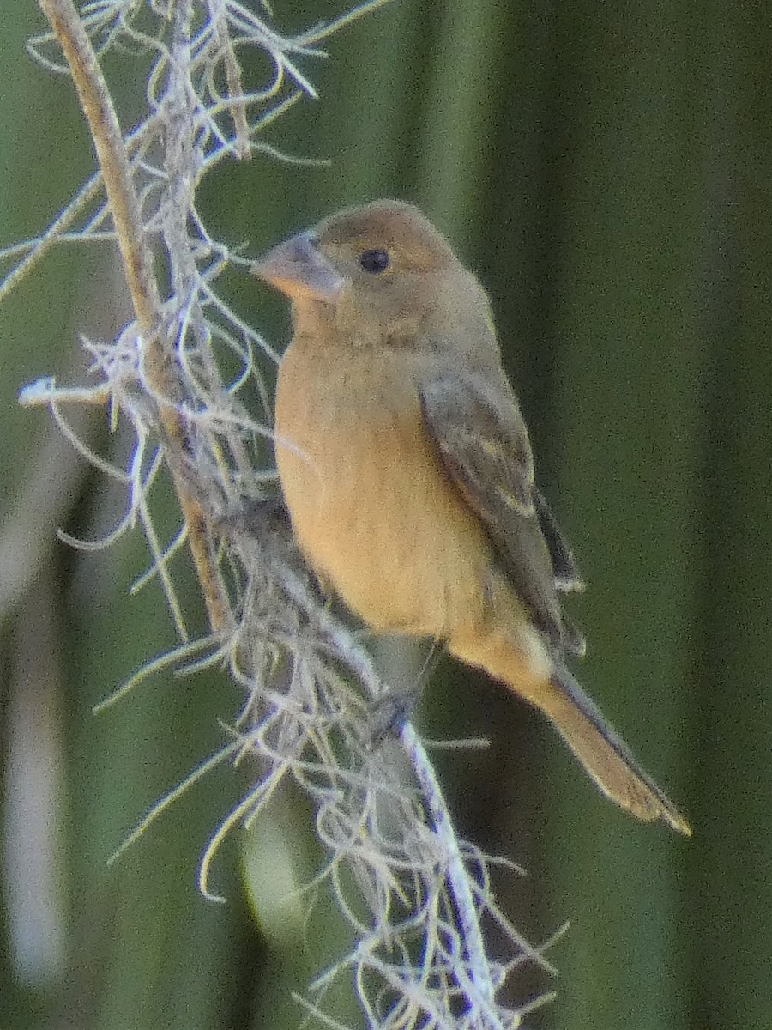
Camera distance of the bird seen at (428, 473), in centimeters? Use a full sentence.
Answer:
The estimated depth of the bird seen at (428, 473) from the camera is 38.7 centimeters.
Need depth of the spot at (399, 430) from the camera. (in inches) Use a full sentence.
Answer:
The spot at (399, 430) is at a depth of 15.1 inches.
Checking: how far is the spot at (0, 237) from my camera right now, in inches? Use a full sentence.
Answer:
The camera sees the spot at (0, 237) at a depth of 14.7 inches.
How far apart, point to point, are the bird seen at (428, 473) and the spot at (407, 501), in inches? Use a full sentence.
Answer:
A straight line from the bird seen at (428, 473) to the spot at (407, 501) would be 0.3 inches long.
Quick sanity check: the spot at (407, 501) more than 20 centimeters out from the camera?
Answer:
Yes
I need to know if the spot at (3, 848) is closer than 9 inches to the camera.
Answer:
No
